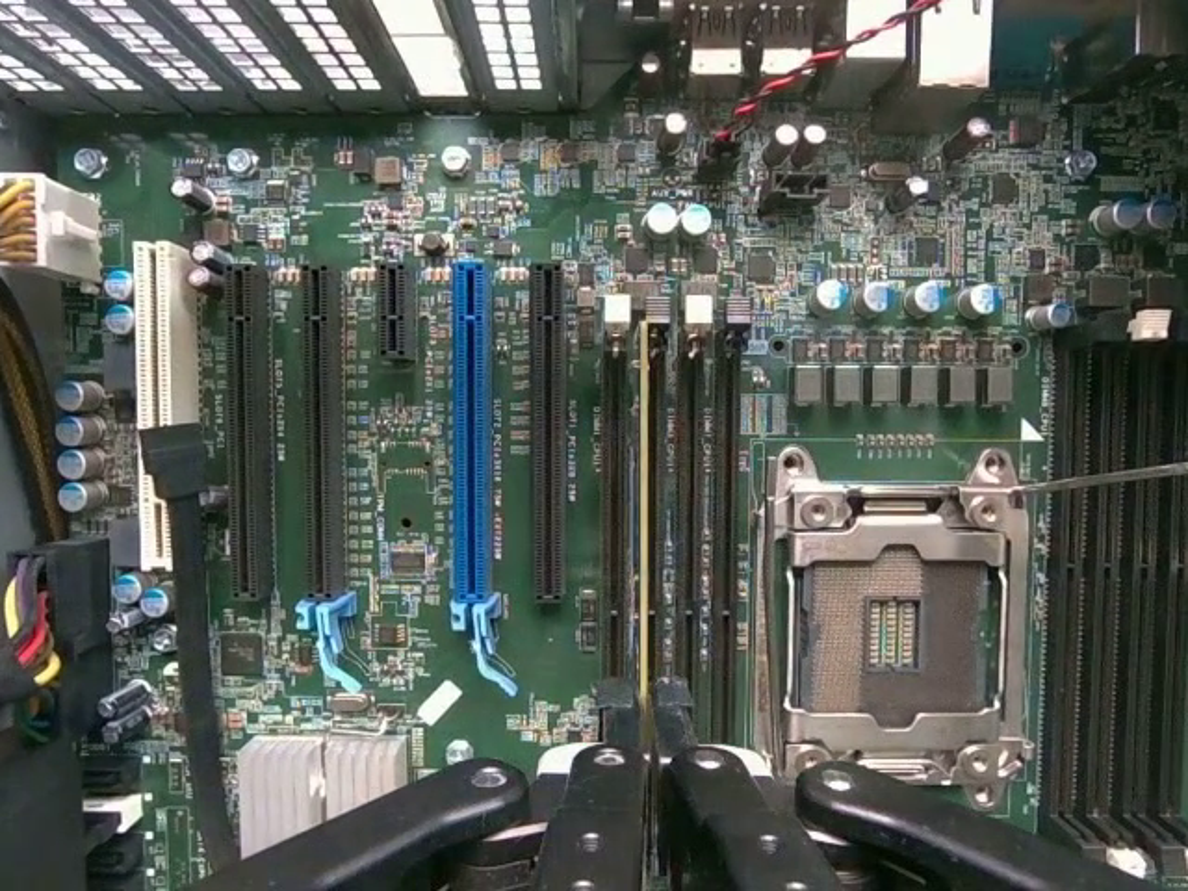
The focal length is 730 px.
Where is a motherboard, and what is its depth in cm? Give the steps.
Pixel: (570, 403)
Edge pixels: (69, 507), (1052, 467)
Size in pixels = sqrt((1052 - 69)**2 + (507 - 467)**2) = 984 px
Physical size ~ 26.9 cm
Distance = focal length * physical size / size in pixels = 730 * 26.9 / 984 = 20.0 cm
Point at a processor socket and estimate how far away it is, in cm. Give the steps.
Pixel: (901, 583)
Edge pixels: (768, 630), (1026, 625)
Size in pixels = sqrt((1026 - 768)**2 + (630 - 625)**2) = 258 px
Physical size ~ 7.3 cm
Distance = focal length * physical size / size in pixels = 730 * 7.3 / 258 = 20.7 cm
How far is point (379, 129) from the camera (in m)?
0.198
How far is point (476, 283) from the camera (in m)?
0.191
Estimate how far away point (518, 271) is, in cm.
20.0
